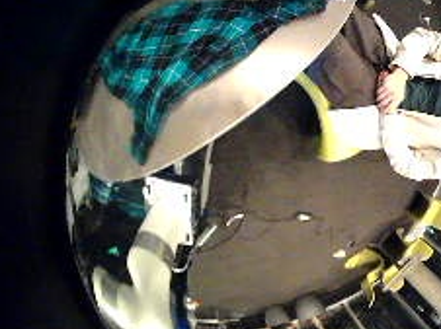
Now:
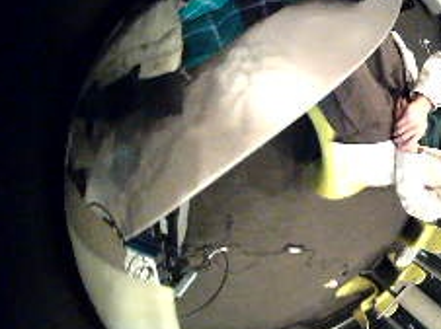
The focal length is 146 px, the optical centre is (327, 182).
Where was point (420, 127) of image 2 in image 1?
[398, 92]
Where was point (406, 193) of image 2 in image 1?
[392, 152]
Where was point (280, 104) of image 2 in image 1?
[274, 80]
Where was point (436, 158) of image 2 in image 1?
[415, 119]
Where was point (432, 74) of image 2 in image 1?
[408, 48]
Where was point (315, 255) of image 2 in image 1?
[324, 225]
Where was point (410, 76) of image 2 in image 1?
[391, 52]
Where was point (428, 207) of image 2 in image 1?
[413, 165]
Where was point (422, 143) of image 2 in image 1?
[402, 107]
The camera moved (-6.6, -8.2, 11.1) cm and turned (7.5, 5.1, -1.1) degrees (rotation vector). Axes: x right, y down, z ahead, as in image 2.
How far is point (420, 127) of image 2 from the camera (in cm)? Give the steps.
Same point in image 1: (398, 92)
Lens distortion: too large to triangulate
Depth by eye ≈ 34.9 cm
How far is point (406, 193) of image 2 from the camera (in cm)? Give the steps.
Same point in image 1: (392, 152)
Lens distortion: too large to triangulate
Depth by eye ≈ 46.7 cm
